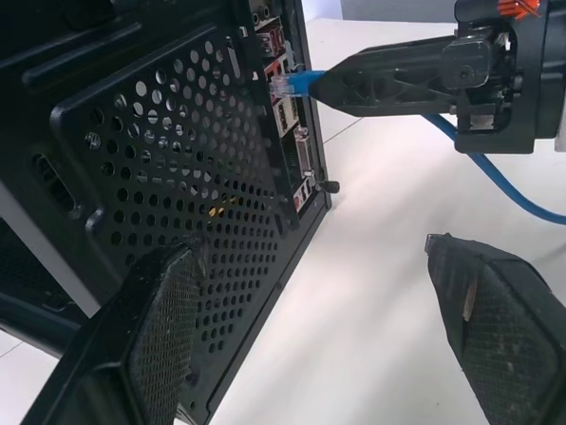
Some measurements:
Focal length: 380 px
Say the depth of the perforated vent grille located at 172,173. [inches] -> It's 5.8 inches away.
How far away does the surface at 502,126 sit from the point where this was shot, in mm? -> I'd say 136 millimetres.
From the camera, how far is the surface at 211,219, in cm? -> Somewhere near 17.2 centimetres.
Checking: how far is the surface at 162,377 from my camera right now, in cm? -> It's about 7.1 centimetres away.
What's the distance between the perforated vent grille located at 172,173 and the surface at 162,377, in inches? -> It comes to 3.6 inches.
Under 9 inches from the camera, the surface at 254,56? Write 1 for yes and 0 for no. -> 1
